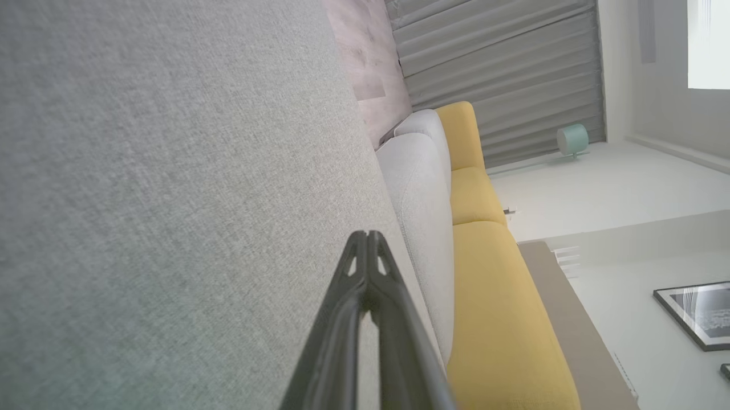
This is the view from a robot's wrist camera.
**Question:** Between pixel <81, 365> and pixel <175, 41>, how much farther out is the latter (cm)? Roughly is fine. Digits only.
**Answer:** 5

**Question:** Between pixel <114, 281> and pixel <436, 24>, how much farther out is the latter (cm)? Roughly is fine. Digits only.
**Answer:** 301

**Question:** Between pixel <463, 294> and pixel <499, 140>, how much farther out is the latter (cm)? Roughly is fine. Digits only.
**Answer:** 230

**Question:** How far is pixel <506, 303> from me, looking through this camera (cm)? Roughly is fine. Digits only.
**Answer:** 104

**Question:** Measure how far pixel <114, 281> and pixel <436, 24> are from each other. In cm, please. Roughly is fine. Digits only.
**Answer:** 384

